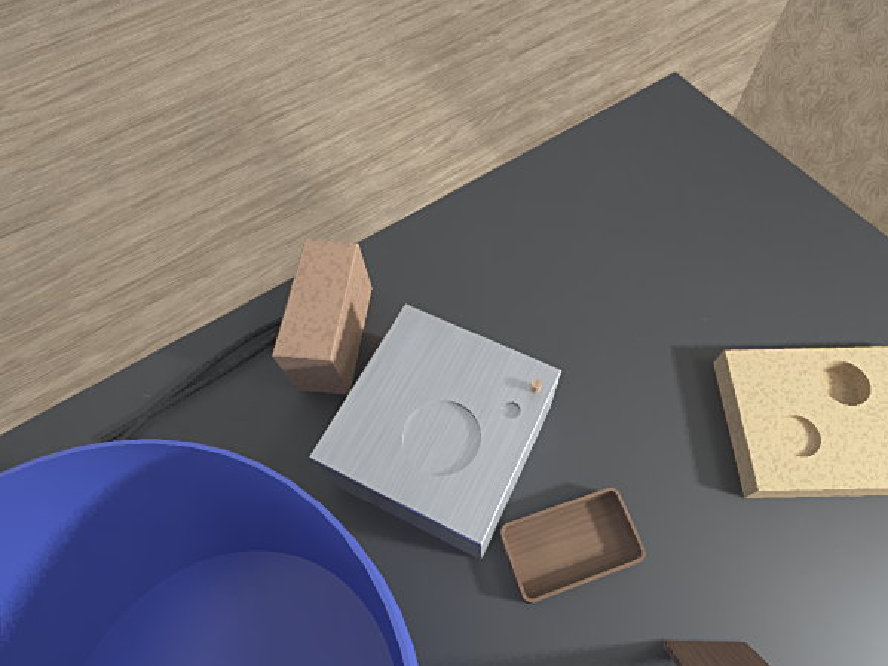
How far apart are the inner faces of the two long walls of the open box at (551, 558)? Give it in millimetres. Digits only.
40
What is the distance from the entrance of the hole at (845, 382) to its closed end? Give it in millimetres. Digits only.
13
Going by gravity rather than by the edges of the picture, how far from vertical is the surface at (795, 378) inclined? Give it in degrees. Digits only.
90
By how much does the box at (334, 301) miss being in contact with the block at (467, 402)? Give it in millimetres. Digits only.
22
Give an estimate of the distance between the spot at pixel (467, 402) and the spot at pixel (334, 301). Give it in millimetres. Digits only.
106
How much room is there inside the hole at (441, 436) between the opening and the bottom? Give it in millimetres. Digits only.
4
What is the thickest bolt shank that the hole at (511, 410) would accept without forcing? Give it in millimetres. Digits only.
10
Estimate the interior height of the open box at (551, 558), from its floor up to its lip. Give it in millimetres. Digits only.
13
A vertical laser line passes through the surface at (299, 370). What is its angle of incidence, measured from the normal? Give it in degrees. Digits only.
90
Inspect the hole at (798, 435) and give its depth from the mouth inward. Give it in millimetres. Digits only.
4
